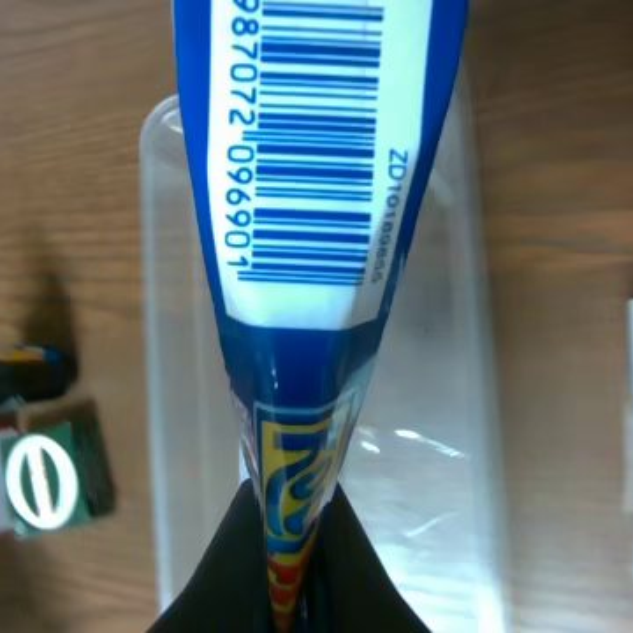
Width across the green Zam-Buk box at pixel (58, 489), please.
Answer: I'd estimate 6.5 centimetres.
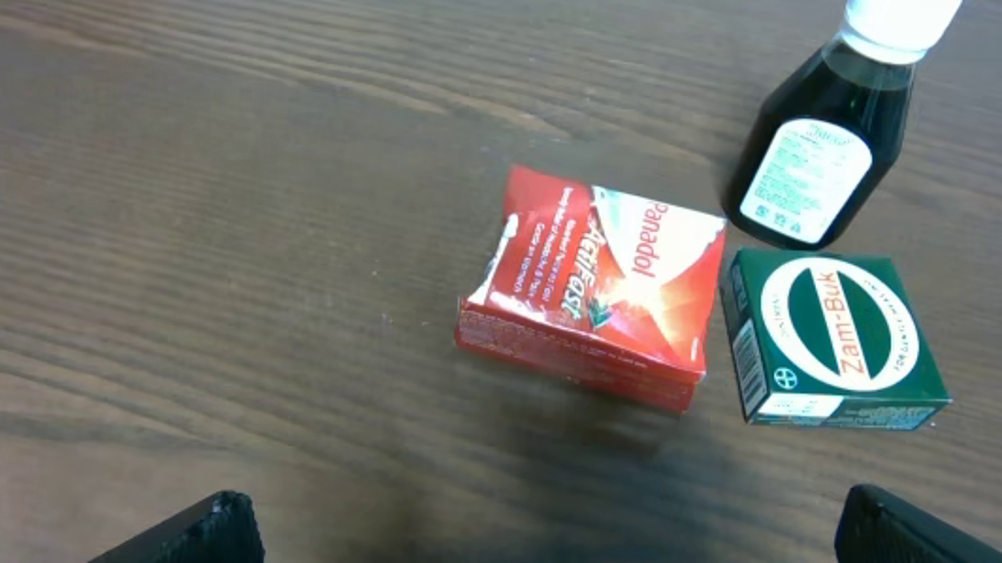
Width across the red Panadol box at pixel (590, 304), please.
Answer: I'd estimate 7.6 centimetres.
